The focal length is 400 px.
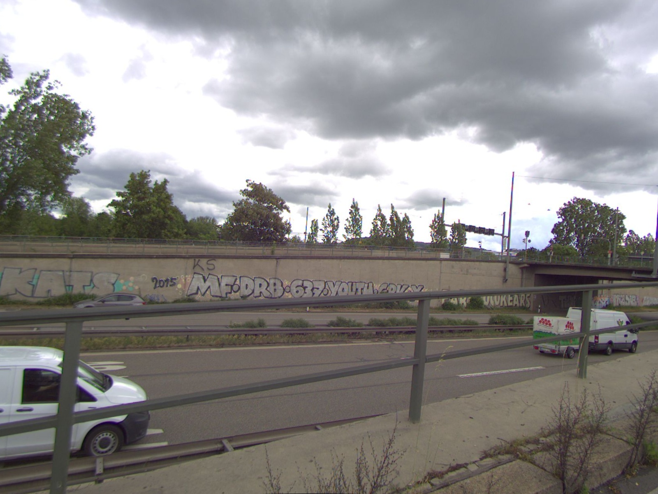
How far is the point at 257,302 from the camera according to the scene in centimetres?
3556

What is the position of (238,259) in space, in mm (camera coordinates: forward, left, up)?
(34877, 7831, -1019)

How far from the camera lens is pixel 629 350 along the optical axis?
26167mm

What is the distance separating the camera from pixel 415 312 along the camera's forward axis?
132 feet

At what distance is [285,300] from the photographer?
123 ft

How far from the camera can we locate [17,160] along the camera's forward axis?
3805cm

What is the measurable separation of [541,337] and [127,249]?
33.3m

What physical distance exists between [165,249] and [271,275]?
10.5 metres

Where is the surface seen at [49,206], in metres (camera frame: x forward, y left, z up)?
(41.51, 29.28, 4.09)

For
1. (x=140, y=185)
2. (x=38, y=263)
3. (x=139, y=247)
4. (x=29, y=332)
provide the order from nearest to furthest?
1. (x=29, y=332)
2. (x=38, y=263)
3. (x=139, y=247)
4. (x=140, y=185)

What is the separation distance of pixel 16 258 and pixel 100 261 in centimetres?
499

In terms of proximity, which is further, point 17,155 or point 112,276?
point 17,155

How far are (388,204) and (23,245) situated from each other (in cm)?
5176

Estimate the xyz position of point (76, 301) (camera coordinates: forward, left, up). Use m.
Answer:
(28.04, 17.88, -3.69)

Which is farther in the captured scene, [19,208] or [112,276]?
[19,208]

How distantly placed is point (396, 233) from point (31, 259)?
5102cm

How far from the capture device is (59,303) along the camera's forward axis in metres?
26.7

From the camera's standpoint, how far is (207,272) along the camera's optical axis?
33.3m

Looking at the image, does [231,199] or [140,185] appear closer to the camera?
[140,185]

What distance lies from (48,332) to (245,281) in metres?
20.0

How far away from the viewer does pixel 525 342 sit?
22.8 metres

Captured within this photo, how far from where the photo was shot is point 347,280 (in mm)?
41702

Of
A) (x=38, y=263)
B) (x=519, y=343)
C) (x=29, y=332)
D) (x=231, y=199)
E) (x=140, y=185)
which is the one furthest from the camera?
(x=231, y=199)
